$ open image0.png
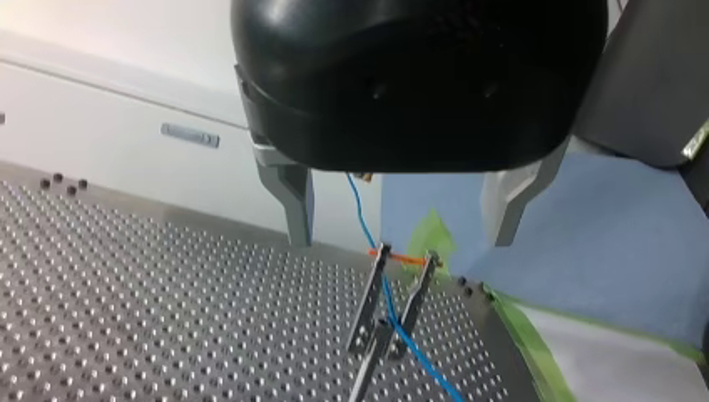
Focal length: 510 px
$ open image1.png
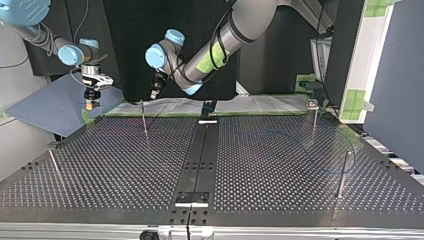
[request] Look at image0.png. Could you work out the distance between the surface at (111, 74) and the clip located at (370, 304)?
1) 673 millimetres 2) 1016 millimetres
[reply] 2
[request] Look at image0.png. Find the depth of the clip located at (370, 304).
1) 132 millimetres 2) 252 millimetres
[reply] 2
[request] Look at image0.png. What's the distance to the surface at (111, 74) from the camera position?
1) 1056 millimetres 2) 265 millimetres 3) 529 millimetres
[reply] 1
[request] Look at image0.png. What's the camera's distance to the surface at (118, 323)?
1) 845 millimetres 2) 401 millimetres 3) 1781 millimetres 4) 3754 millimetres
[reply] 2
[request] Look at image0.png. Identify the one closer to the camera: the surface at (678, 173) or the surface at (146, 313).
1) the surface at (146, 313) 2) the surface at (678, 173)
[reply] 1
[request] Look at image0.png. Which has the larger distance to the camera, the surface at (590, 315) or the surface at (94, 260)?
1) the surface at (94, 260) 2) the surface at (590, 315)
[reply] 2
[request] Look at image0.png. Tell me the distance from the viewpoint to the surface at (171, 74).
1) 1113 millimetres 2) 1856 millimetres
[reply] 1
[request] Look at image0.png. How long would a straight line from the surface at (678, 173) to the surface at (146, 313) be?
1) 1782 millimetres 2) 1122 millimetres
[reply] 2
